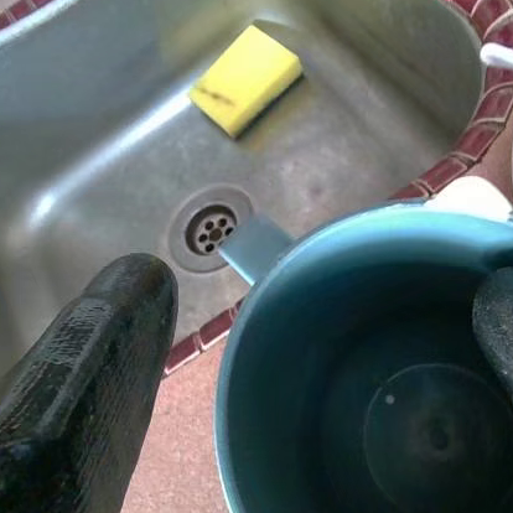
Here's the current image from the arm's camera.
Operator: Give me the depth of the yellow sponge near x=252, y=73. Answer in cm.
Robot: 45.6 centimeters
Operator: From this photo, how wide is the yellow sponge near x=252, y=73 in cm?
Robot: 9.1 centimeters
